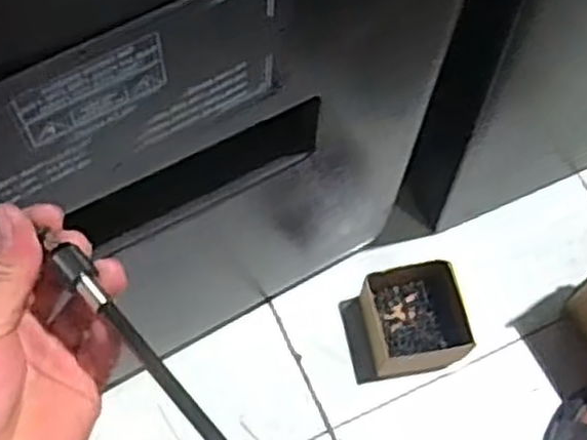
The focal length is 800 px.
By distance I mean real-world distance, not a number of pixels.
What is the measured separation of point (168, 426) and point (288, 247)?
233 millimetres

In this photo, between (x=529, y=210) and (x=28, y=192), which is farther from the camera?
(x=529, y=210)

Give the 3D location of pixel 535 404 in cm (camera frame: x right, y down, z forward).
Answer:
(25.8, 19.7, 85.3)

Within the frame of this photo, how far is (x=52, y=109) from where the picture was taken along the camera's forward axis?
39.4 cm

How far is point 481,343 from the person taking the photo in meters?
0.883

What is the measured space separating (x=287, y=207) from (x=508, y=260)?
278 millimetres

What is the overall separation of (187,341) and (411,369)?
9.31 inches

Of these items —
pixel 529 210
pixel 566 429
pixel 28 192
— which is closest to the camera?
pixel 28 192

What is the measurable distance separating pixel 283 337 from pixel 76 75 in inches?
20.83

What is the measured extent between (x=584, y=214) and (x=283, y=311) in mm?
385

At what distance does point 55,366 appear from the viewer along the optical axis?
36.9cm

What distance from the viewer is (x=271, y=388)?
84.0 cm

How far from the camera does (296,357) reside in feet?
2.814

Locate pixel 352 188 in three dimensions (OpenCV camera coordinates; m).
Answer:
(0.064, -0.034, 0.870)

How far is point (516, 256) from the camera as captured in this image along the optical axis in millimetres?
962

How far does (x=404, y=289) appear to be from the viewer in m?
0.877

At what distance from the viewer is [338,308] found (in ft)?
2.908

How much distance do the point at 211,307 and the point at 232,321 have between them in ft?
0.090

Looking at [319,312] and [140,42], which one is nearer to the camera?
[140,42]

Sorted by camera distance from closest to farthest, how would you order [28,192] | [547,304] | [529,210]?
[28,192]
[547,304]
[529,210]

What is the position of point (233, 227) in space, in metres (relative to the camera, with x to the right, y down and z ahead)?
(-0.068, 0.008, 0.908)

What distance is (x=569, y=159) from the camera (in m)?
0.937
